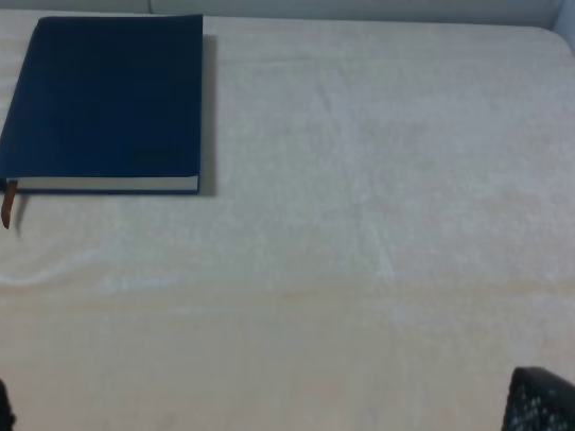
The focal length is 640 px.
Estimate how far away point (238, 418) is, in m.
0.38
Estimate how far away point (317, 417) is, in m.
0.38
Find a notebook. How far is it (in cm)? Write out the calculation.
Position in the image: (103, 102)
Opposite edges: (5, 121), (201, 121)
Apparent size = 201 - 5 = 196 px
Real size ≈ 15.6 cm
Distance = focal length * real size / apparent size = 640 * 15.6 / 196 = 50.9 cm
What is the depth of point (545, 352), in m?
0.41
